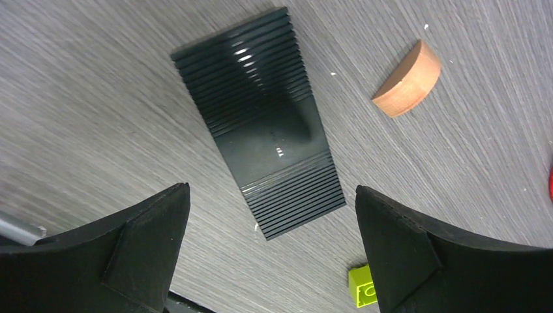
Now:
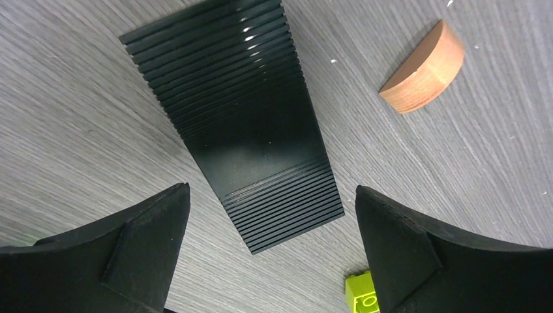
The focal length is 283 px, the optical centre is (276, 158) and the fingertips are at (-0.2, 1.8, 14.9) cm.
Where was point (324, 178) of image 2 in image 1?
[327, 171]
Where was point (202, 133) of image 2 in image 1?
[229, 131]
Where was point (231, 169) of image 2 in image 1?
[250, 163]
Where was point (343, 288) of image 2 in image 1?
[346, 281]
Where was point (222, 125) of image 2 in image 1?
[244, 125]
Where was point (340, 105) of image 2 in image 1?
[339, 110]
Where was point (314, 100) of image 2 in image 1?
[318, 106]
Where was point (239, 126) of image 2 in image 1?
[258, 126]
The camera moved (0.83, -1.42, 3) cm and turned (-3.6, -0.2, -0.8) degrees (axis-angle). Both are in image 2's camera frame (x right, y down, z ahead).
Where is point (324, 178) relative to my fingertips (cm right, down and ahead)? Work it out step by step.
Match in image 1: (327, 171)
Lens distortion: small
Without the rotation = (327, 171) rotated by (3.6, 0.2, 0.8) degrees = (328, 154)
Disparity in y = 154 - 178 = -24 px
Pixels from centre = 154 - 158 = -4 px
Depth = (focal length * move down - pixels from centre * move ahead) / disparity = (283 * (-1.42) - (-4) * 3) / (-24) = (-401.86 - (-12)) / (-24) = -389.86 / (-24) = 16.2 cm
Right of the camera = (x - centre x) * depth / focal length = (324 - 276) * 16.2 / 283 = 2.7 cm
Down from the camera = (y - centre y) * depth / focal length = (178 - 158) * 16.2 / 283 = 1.1 cm
Offset = (right, down, depth) - fingertips = (2.7, 1.1, 16.2) - (-0.2, 1.8, 14.9) = (2.9, -0.7, 1.3) cm
Between the fingers? maybe
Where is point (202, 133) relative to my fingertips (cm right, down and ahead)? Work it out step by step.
Match in image 1: (229, 131)
Lens distortion: small
Without the rotation = (229, 131) rotated by (3.6, 0.2, 0.8) degrees = (230, 112)
Disparity in x = 230 - 202 = 28 px
Pixels from centre = 230 - 276 = -46 px
Depth = (focal length * move right - pixels from centre * move ahead) / disparity = (283 * 0.83 - (-46) * 3) / 28 = (234.89 - (-138)) / 28 = 372.89 / 28 = 13.3 cm
Right of the camera = (x - centre x) * depth / focal length = (202 - 276) * 13.3 / 283 = -3.5 cm
Down from the camera = (y - centre y) * depth / focal length = (133 - 158) * 13.3 / 283 = -1.2 cm
Offset = (right, down, depth) - fingertips = (-3.5, -1.2, 13.3) - (-0.2, 1.8, 14.9) = (-3.3, -3.0, -1.6) cm
Between the fingers? no
